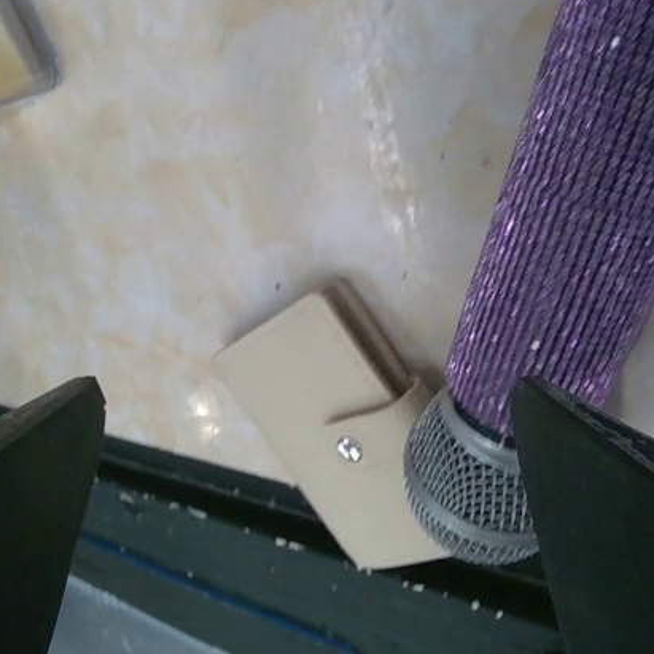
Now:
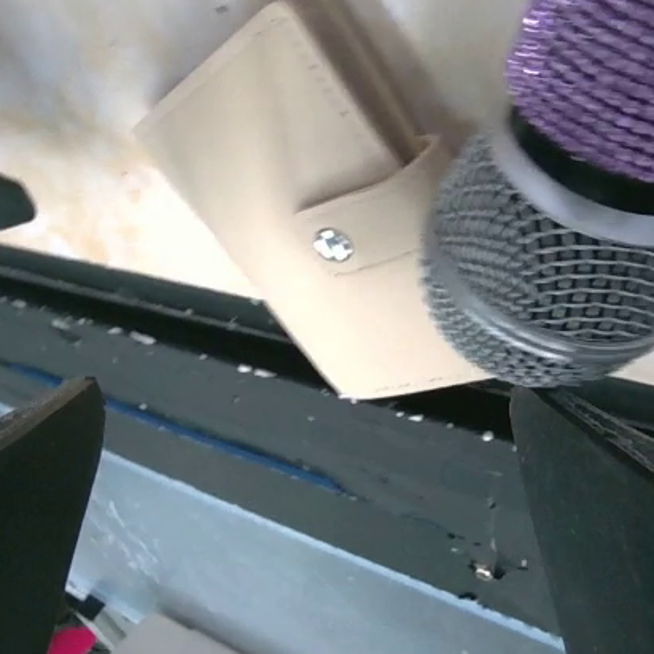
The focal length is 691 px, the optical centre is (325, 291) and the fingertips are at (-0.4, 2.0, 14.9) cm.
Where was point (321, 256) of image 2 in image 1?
[341, 456]
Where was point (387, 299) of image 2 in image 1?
[387, 490]
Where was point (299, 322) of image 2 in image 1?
[324, 503]
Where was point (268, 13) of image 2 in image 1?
[309, 298]
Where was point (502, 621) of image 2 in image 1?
out of view
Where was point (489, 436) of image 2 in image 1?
[476, 605]
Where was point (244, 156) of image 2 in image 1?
[289, 385]
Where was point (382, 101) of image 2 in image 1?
[382, 355]
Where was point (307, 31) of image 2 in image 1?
[333, 311]
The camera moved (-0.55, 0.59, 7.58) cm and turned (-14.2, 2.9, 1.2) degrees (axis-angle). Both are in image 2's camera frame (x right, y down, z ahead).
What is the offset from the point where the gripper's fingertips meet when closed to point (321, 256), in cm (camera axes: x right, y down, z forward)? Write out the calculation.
Same point in image 1: (341, 456)
Lens distortion: small
Corrected for the turn = (341, 456) rotated by (14.2, -2.9, -1.2) degrees = (307, 282)
Shift in y = 282 - 256 = 26 px
Pixels from centre = 282 - 291 = -9 px
Depth = (focal length * move down - pixels from centre * move ahead) / shift = (691 * 0.59 - (-9) * 7.58) / 26 = (407.69 - (-68.22)) / 26 = 475.91 / 26 = 18.3 cm
Right of the camera = (x - centre x) * depth / focal length = (321 - 325) * 18.3 / 691 = -0.1 cm
Down from the camera = (y - centre y) * depth / focal length = (256 - 291) * 18.3 / 691 = -0.9 cm
Offset = (right, down, depth) - fingertips = (-0.1, -0.9, 18.3) - (-0.4, 2.0, 14.9) = (0.3, -2.9, 3.4) cm
If I closed now, would that point be between the fingertips? no
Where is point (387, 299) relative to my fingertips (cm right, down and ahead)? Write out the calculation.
Same point in image 1: (387, 490)
Lens distortion: small
Corrected for the turn = (387, 490) rotated by (14.2, -2.9, -1.2) degrees = (352, 312)
Shift in x = 352 - 387 = -35 px
Pixels from centre = 352 - 325 = 27 px
Depth = (focal length * move right - pixels from centre * move ahead) / shift = (691 * (-0.55) - 27 * 7.58) / (-35) = (-380.05 - 204.66) / (-35) = -584.71 / (-35) = 16.7 cm
Right of the camera = (x - centre x) * depth / focal length = (387 - 325) * 16.7 / 691 = 1.5 cm
Down from the camera = (y - centre y) * depth / focal length = (299 - 291) * 16.7 / 691 = 0.2 cm
Offset = (right, down, depth) - fingertips = (1.5, 0.2, 16.7) - (-0.4, 2.0, 14.9) = (1.9, -1.8, 1.8) cm
If I closed now, would that point be between the fingertips? no
